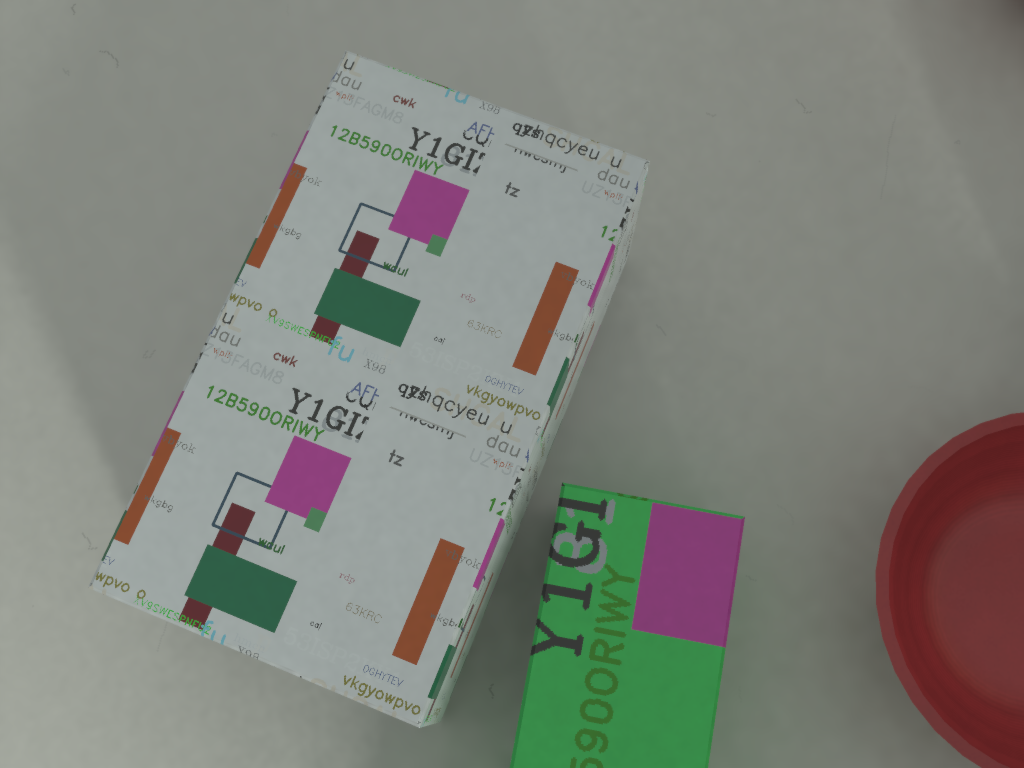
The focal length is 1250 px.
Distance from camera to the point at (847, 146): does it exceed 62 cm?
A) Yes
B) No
B) No

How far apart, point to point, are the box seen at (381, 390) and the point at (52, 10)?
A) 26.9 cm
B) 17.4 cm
B) 17.4 cm

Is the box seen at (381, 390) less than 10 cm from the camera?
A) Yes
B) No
B) No

